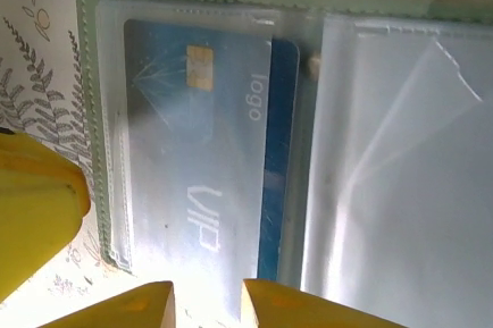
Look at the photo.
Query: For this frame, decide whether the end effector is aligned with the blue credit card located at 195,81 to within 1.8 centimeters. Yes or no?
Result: No
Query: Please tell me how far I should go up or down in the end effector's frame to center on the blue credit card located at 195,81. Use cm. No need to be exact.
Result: 3 up
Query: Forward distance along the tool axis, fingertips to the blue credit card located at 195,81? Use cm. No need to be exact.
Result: 5
